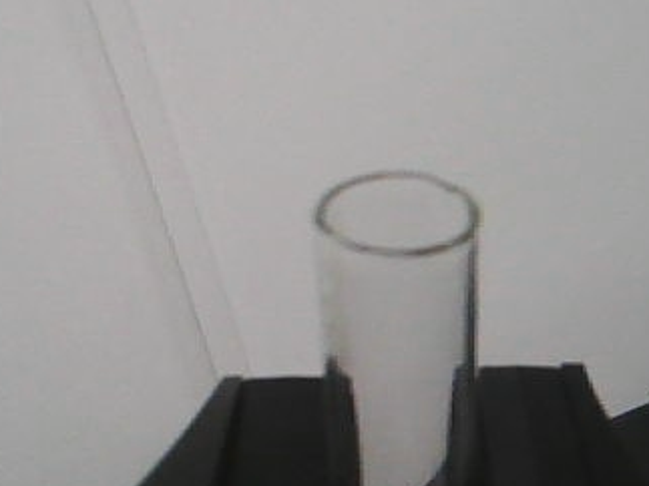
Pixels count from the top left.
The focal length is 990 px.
(1) Can you tell if the spot at pixel (509, 474) is more than 20 cm away from the camera? (yes/no)
Solution: No.
(2) So is the spot at pixel (294, 165) further from the camera than 40 cm, would you say? (yes/no)
Solution: Yes.
(3) Please tell me the depth of the spot at pixel (326, 85) as seen from the camera. [centimetres]
Solution: 77.2
(4) Is the spot at pixel (340, 260) at a shallower depth than the spot at pixel (7, 262)? (yes/no)
Solution: Yes.
(5) Depth of the spot at pixel (433, 221) from the viewer in centimetres?
Solution: 10.4
(6) How far does the camera sit from the spot at pixel (372, 446) in centimetres?
Solution: 10.5
(7) Now find how far the spot at pixel (7, 262) is from the spot at pixel (433, 221). [centimetres]
Solution: 67.9
